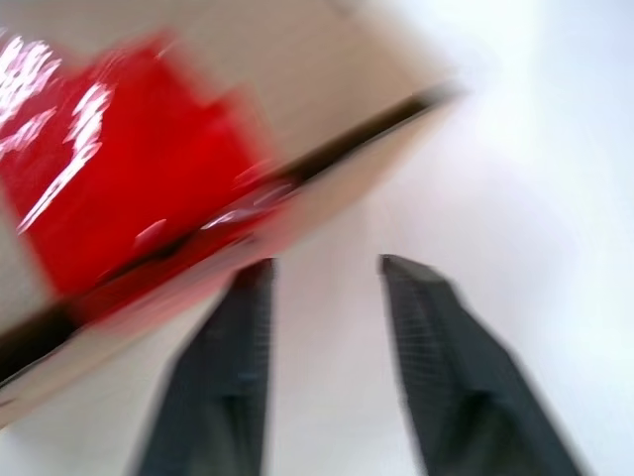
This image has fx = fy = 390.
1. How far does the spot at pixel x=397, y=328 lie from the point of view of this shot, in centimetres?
9 cm
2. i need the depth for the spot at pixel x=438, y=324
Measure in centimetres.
7 cm
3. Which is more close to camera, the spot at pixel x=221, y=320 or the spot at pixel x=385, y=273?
the spot at pixel x=221, y=320
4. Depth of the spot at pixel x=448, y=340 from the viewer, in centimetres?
6 cm
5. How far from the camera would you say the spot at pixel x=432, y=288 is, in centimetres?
8 cm
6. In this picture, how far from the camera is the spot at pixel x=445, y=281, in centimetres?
8 cm
